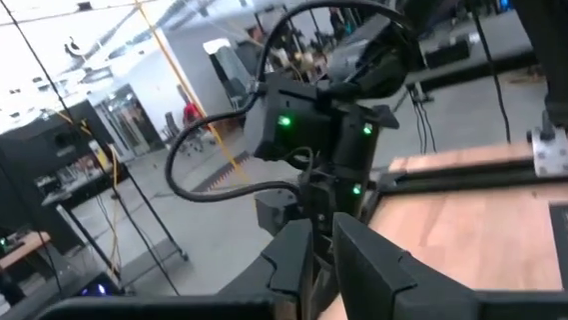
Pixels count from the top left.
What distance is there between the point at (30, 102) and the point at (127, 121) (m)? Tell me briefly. Just about 1.46 m.
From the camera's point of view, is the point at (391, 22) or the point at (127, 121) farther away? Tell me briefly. The point at (127, 121), it's more distant.
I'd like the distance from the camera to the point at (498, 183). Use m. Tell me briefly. It's roughly 0.57 m from the lens.
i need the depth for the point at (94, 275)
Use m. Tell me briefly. Approximately 2.04 m.
